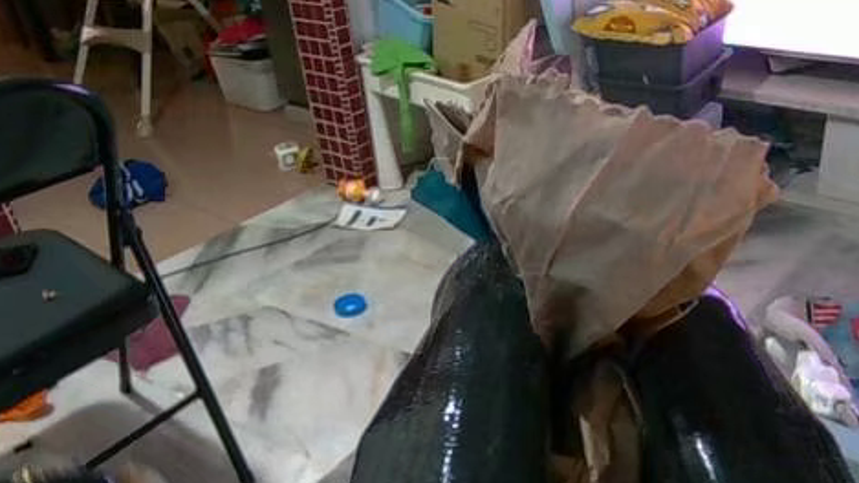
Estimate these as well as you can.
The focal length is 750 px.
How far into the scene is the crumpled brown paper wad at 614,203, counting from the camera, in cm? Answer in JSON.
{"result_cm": 6.8}

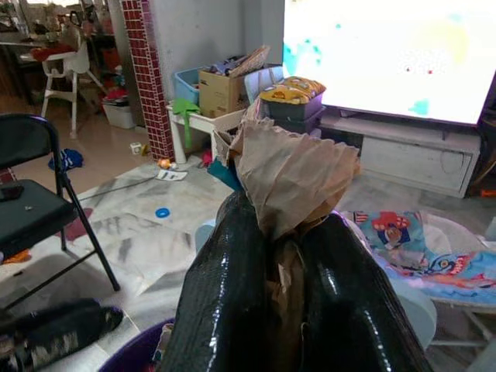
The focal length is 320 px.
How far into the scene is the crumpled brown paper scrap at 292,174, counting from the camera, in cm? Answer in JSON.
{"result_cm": 6.8}

